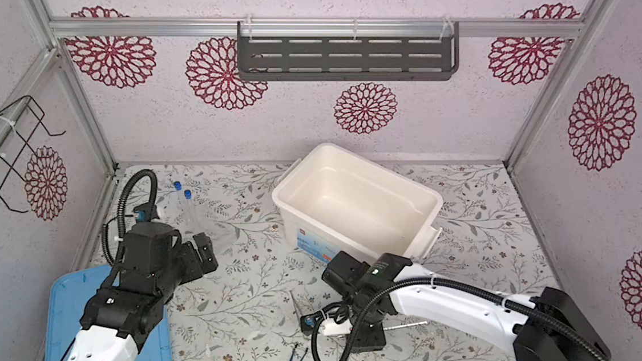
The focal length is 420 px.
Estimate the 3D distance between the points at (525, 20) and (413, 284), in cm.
73.4
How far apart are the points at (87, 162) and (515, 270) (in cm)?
114.6
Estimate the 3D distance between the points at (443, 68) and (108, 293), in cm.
82.1
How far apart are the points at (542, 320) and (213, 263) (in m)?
0.49
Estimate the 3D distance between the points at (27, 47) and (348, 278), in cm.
82.5
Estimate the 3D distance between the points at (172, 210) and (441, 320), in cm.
78.2
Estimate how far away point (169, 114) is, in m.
1.15
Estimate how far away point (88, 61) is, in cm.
102.5
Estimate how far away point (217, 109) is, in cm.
114.0
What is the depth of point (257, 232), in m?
1.09
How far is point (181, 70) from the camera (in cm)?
104.4
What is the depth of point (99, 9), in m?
0.93
